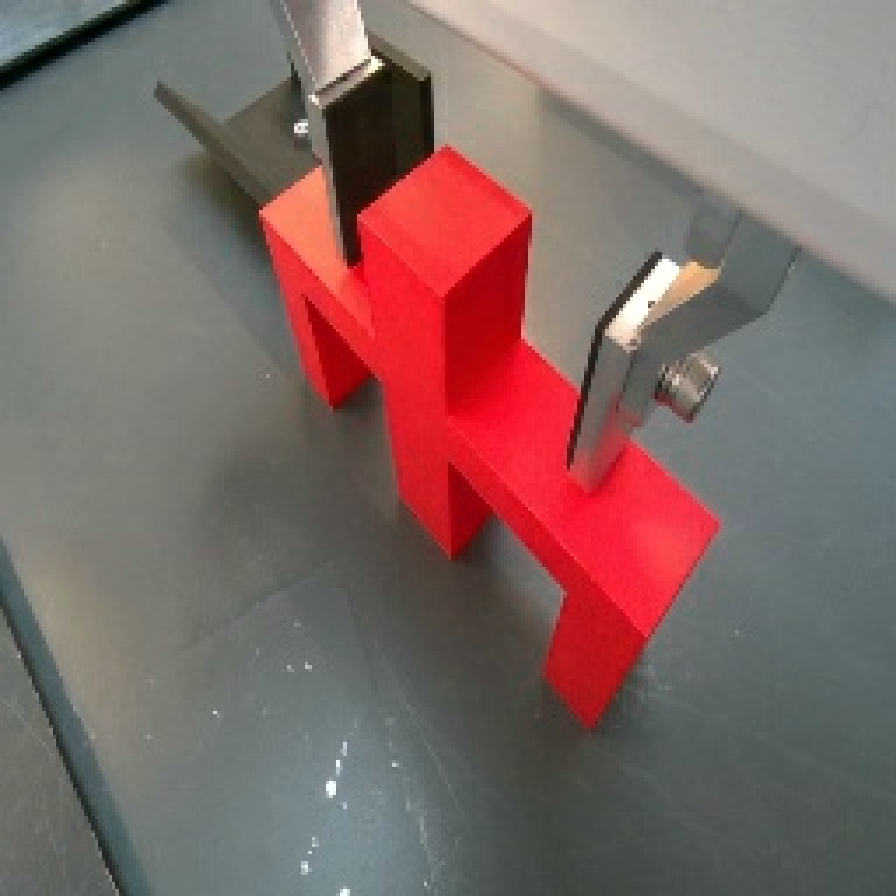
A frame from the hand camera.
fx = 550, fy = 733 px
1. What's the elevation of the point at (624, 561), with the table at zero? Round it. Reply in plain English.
Its height is 0.07m.
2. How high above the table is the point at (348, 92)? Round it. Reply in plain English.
It's 0.10m up.
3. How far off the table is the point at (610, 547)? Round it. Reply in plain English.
Its height is 0.07m.
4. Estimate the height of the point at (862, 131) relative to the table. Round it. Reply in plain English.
Its height is 0.15m.
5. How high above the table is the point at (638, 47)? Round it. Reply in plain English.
It's 0.15m up.
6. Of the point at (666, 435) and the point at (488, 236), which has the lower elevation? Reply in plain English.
The point at (666, 435) is lower.
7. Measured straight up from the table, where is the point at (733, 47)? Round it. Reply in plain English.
Its height is 0.15m.
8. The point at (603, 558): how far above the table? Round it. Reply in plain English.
Its height is 0.07m.
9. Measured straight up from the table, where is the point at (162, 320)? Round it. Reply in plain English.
Its height is 0.00m.
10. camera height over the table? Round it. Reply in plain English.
It's 0.18m up.
